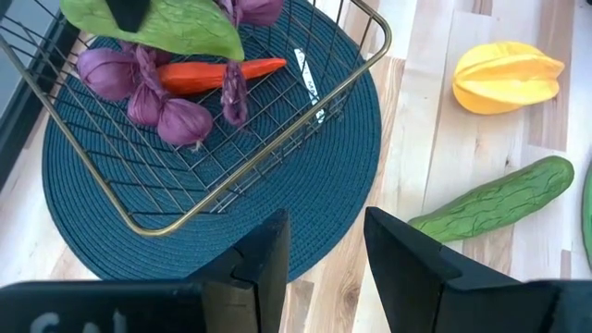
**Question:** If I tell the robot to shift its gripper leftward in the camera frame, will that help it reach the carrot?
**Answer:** yes

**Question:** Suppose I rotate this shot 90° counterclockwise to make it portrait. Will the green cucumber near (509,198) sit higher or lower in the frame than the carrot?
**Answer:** higher

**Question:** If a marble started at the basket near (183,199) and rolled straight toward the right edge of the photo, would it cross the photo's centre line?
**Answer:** yes

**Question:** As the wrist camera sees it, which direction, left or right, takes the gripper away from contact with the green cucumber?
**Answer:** left

